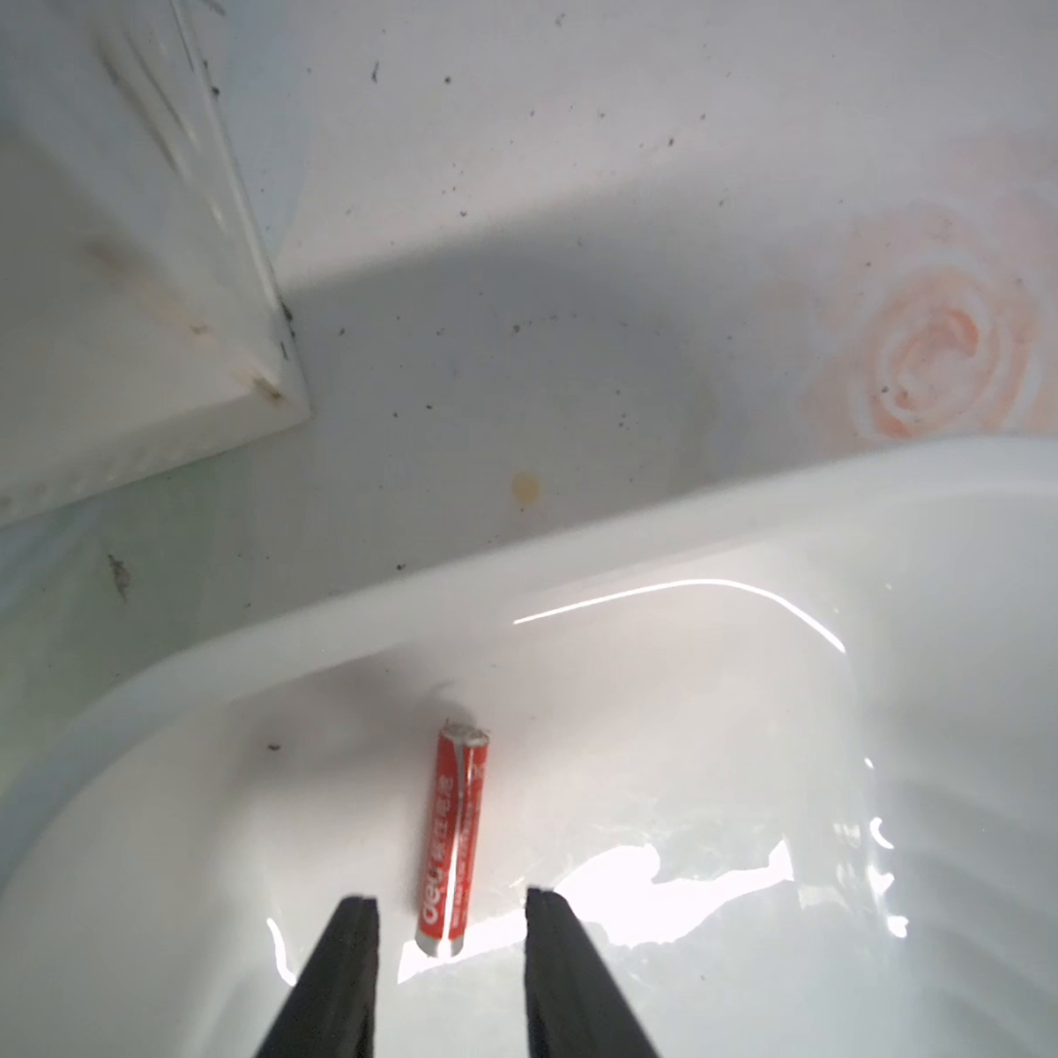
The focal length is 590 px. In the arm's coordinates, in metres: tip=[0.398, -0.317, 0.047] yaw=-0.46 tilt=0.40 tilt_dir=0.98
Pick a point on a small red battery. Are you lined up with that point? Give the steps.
Small red battery: pixel (460, 755)
Going straight down, the gripper lands at: (447, 822)
Error right in the image ≈ 0.003 m
Error up in the image ≈ 0.013 m
Image right, in the arm's axes = (cos(yaw), sin(yaw)) = (cos(-0.46), sin(-0.46)) = (0.896, -0.444)
Image up, in the arm's axes = (-sin(yaw), cos(yaw)) = (0.444, 0.896)
Move = error right × image right + error up × image up = 0.003 × (0.896, -0.444) + 0.013 × (0.444, 0.896) = (0.008, 0.010) m
Target = tip + move = (0.398, -0.317) + (0.008, 0.010) = (0.406, -0.307) m
Distance to move = √(0.008² + 0.010²) = 0.013 m
Lined up (within 0.02 m)? 0.013 < 0.02, so yes
